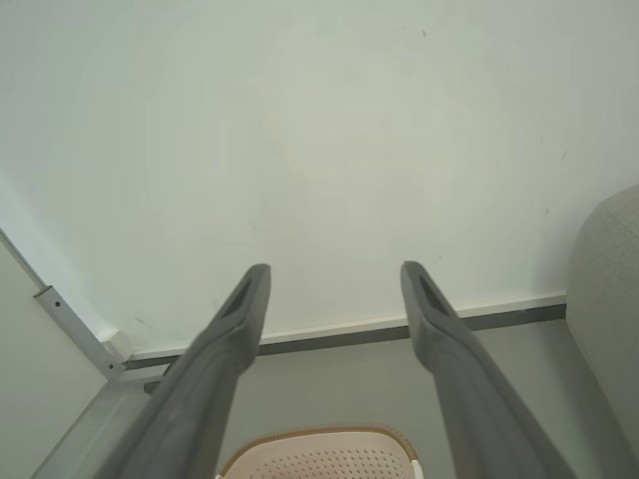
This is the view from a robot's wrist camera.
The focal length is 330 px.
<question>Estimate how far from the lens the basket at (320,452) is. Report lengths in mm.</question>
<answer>481</answer>
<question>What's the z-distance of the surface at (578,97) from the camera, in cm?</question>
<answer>45.4</answer>
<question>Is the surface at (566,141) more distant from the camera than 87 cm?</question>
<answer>no</answer>
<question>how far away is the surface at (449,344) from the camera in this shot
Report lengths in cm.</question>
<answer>7.8</answer>
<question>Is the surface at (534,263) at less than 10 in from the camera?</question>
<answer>no</answer>
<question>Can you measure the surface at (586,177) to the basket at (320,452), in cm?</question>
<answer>61.5</answer>
